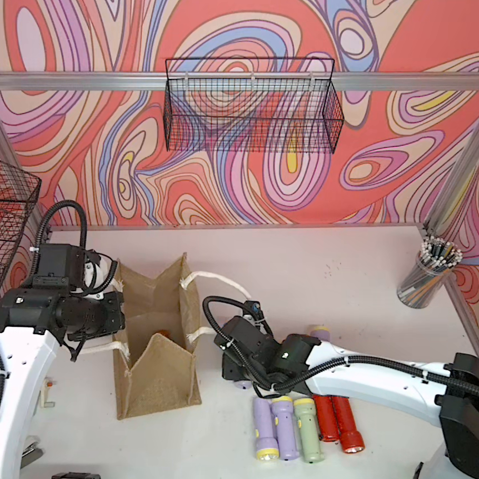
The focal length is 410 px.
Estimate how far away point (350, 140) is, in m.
1.035
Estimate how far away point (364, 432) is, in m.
0.843
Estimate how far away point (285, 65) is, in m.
0.912
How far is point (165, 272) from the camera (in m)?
0.831
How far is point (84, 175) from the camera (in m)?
1.121
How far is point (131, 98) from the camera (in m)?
0.958
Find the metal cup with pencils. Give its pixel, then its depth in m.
(436, 258), 0.920 m
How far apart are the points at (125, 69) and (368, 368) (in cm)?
79.6
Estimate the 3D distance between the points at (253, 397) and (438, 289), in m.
0.529
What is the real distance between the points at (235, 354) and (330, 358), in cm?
14.4
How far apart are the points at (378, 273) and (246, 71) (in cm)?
63.0
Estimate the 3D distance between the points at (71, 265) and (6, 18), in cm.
59.6
